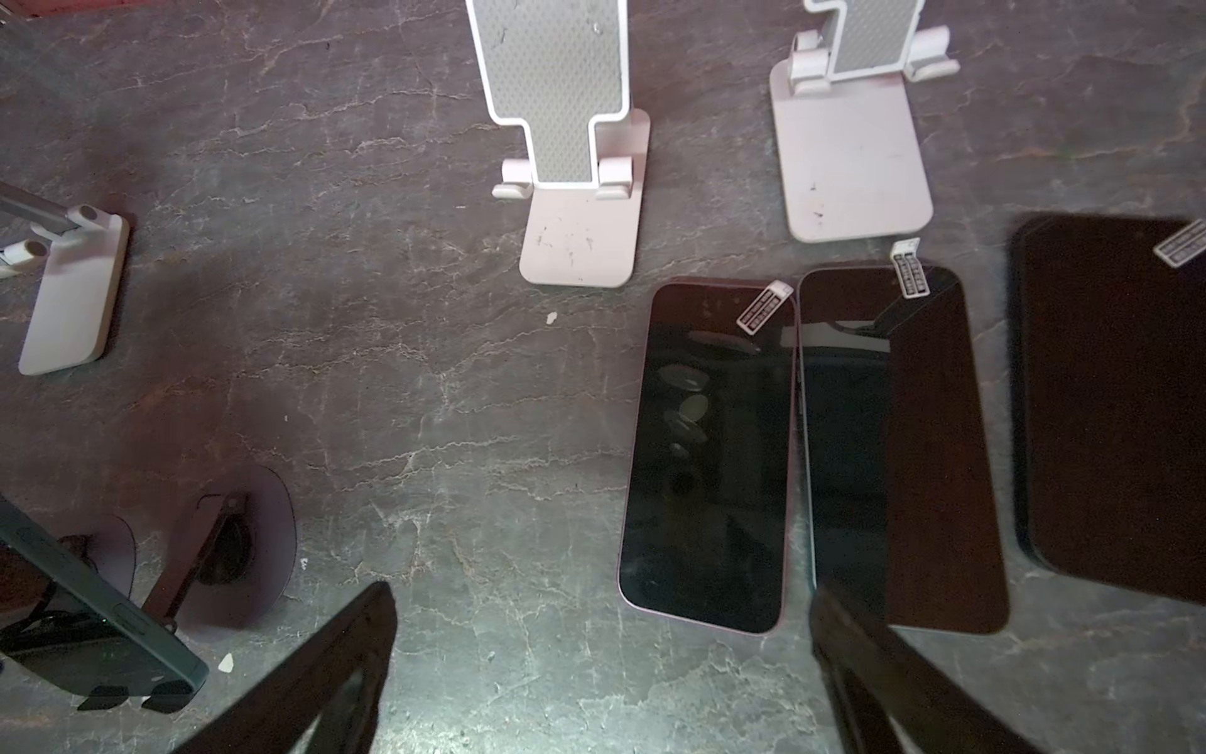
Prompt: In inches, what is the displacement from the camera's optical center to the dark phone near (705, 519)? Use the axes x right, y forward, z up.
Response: [2.0, 7.5, -2.5]

